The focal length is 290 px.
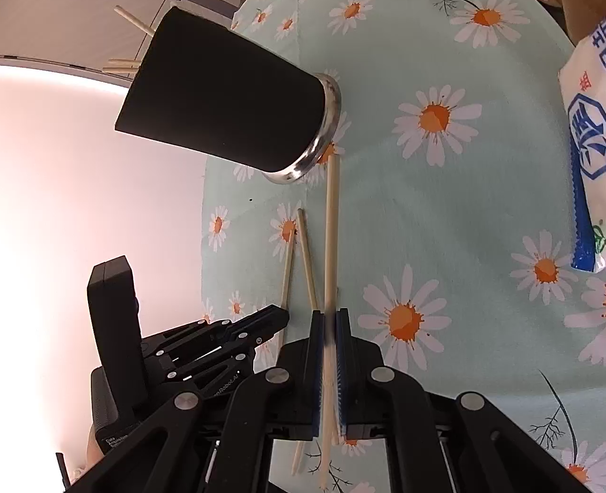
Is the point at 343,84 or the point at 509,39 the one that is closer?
the point at 509,39

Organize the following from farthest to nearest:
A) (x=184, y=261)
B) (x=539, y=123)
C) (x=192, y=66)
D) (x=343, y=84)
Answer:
1. (x=184, y=261)
2. (x=343, y=84)
3. (x=192, y=66)
4. (x=539, y=123)

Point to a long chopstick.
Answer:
(331, 227)

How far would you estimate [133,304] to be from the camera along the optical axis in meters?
0.133

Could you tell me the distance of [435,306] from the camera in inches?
6.05

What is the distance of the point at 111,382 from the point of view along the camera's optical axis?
12.4 centimetres

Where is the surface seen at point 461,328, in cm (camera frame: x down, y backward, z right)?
(4.6, -14.0, 8.8)

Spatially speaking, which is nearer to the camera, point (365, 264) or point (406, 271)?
point (406, 271)

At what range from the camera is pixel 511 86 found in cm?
12.1

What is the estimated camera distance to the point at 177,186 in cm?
148.3

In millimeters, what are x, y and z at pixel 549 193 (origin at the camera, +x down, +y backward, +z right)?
(-28, -108, 126)

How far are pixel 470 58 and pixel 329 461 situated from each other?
32.2 centimetres

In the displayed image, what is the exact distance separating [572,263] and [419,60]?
17.3cm

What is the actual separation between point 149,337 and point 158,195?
1.385m

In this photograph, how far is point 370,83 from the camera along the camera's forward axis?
0.206m

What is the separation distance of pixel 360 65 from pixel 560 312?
238 mm

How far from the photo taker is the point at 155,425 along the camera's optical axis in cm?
5.7

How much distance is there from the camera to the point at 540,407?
9.5cm
